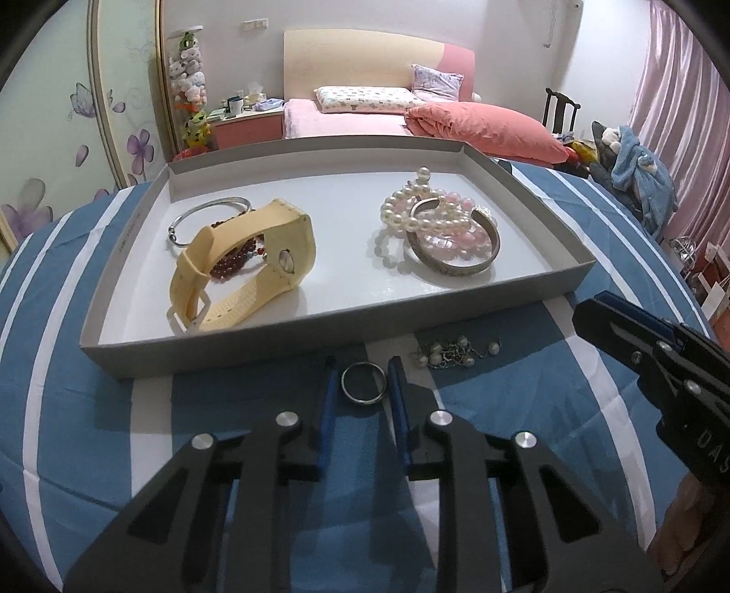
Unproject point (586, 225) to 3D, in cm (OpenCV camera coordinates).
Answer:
(27.9, -9.1, 26.1)

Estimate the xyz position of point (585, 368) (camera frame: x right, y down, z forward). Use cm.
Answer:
(14.3, 4.6, 13.5)

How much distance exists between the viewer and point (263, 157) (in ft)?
0.76

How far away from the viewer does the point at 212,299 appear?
0.15 meters

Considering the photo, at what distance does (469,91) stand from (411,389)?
2.48 meters

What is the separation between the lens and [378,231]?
197 mm

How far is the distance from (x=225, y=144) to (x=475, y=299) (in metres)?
1.89

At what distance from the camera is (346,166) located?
254 mm

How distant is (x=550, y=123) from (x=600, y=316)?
2.78 meters

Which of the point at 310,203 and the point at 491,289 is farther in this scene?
the point at 310,203

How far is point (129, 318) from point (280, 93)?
2.05 metres

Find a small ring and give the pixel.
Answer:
[363,382]

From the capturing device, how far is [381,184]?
0.24m

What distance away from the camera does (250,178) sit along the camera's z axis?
233mm

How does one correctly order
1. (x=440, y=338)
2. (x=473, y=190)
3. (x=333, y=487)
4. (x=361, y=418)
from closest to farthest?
(x=333, y=487) → (x=361, y=418) → (x=440, y=338) → (x=473, y=190)

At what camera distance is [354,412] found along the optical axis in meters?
0.12

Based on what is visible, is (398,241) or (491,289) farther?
(398,241)

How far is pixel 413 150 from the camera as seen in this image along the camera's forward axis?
0.877 ft
